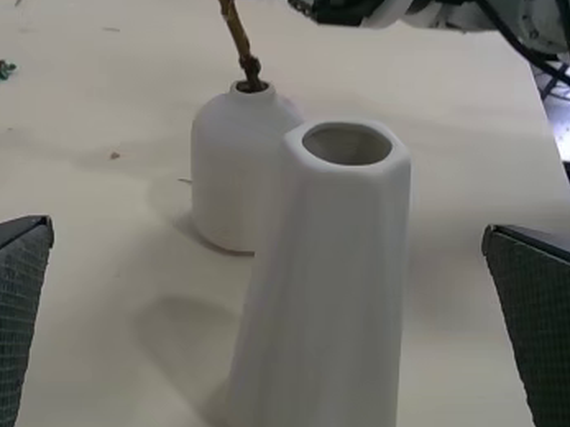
Tell me if the spot at (539, 270) is beyond 5 centimetres from the camera.
[1] Yes
[2] No
1
Tell me if the spot at (253, 135) is beyond 10 centimetres from the camera.
[1] Yes
[2] No
1
Tell me if the spot at (265, 325) is beyond 13 centimetres from the camera.
[1] Yes
[2] No
1
Tell me if the spot at (281, 215) is beyond 50 centimetres from the camera.
[1] No
[2] Yes
1
Tell me if the spot at (122, 360) is beyond 43 centimetres from the camera.
[1] Yes
[2] No
2
Tell me if the spot at (536, 303) is beyond 20 centimetres from the camera.
[1] No
[2] Yes
1
Tell me how far into the scene the spot at (317, 365) sits, measured from the camera.
[1] 5.3 centimetres
[2] 10.9 centimetres
[3] 22.4 centimetres
3
Let me check the distance from the spot at (122, 360) to the spot at (536, 303).
[1] 23.4 centimetres
[2] 2.5 centimetres
[3] 5.3 centimetres
[4] 11.1 centimetres
1
